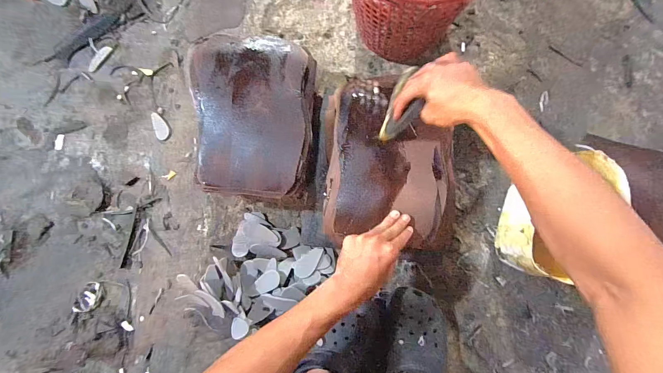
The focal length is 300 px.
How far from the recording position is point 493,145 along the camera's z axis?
35.3 cm

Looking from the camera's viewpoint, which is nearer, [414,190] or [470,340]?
[414,190]

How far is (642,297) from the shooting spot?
0.754ft

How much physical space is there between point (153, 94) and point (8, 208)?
402 millimetres

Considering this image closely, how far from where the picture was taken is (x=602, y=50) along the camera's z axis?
1.920 ft

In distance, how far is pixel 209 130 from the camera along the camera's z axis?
51.0 centimetres

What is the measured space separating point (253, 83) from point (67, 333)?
659 millimetres

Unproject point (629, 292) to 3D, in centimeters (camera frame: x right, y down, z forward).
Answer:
(23.6, 8.4, 23.7)

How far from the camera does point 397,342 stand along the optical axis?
508 millimetres

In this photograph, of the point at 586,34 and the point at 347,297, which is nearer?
the point at 347,297

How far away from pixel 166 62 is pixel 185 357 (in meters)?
0.636

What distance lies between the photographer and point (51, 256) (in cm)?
66.3

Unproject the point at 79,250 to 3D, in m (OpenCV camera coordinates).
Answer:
(-0.551, 0.140, 0.657)

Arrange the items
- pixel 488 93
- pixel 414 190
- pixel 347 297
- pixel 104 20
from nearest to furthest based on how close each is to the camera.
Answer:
pixel 488 93 → pixel 347 297 → pixel 414 190 → pixel 104 20

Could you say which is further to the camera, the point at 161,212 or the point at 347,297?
the point at 161,212

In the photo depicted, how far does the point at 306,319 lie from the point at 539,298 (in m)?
0.441

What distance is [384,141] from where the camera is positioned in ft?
1.645

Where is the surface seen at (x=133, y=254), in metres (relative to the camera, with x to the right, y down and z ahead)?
(-0.427, 0.148, 0.648)

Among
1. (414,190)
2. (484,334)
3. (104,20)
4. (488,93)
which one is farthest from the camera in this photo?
(104,20)

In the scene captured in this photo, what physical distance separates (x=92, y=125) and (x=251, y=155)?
0.466m

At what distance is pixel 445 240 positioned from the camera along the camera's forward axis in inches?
22.59

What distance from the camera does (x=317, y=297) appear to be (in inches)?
16.17

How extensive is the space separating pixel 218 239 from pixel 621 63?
858mm
